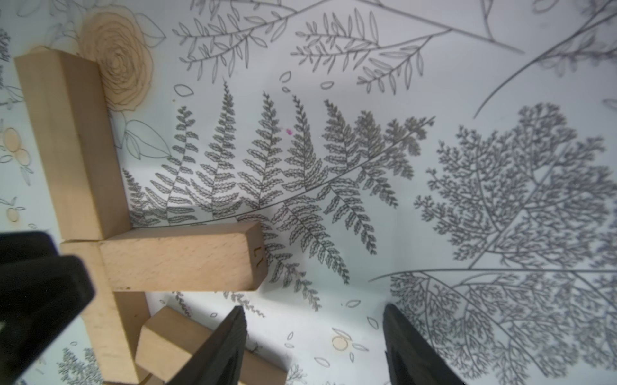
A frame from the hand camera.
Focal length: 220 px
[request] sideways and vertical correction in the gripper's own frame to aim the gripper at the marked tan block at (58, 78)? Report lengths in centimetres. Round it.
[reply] It's 10 centimetres left and 9 centimetres up in the gripper's frame.
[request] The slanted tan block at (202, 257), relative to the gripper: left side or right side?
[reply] Left, I think.
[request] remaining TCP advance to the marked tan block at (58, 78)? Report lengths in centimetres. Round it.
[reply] Approx. 3 centimetres.
